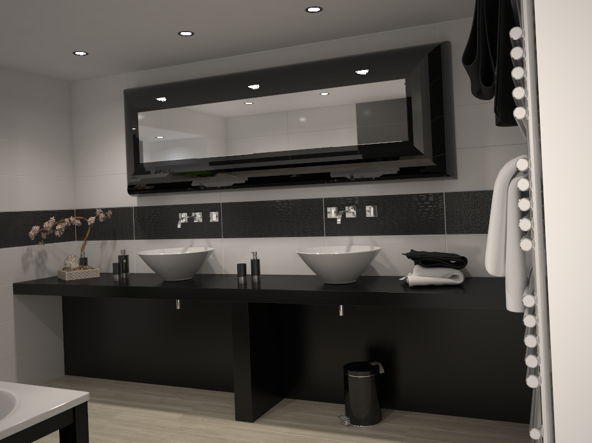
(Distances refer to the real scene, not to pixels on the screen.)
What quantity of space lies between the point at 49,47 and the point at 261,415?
9.45 feet

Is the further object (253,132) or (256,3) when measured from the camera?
(253,132)

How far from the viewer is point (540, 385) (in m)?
0.98

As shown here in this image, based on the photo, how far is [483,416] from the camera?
139 inches

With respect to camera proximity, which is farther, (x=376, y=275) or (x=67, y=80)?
(x=67, y=80)

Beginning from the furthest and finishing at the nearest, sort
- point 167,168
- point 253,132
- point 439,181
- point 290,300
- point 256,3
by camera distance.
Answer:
point 167,168, point 253,132, point 439,181, point 290,300, point 256,3

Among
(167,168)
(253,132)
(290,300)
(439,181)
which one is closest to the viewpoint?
(290,300)

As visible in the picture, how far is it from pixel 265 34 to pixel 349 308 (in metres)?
1.94

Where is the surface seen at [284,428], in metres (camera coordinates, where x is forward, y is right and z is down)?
(3.54, -0.07, 1.27)

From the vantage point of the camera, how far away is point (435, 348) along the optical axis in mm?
3630

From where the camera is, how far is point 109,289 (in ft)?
13.4

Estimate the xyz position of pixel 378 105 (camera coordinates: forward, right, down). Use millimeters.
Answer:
(3626, 529, -746)

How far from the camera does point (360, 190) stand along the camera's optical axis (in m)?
3.98

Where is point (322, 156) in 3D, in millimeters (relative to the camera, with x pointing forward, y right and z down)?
(3809, 182, -439)

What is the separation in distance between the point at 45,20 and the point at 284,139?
1.64 m

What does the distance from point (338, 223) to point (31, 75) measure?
2866 millimetres

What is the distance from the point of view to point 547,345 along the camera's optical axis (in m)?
0.98

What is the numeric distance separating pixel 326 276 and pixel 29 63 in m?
2.82

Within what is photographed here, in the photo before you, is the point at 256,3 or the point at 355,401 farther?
the point at 355,401

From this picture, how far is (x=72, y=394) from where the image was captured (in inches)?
87.9

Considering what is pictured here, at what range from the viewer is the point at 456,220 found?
3.71m

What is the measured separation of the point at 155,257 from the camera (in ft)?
13.2

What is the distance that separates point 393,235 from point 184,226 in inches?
67.6
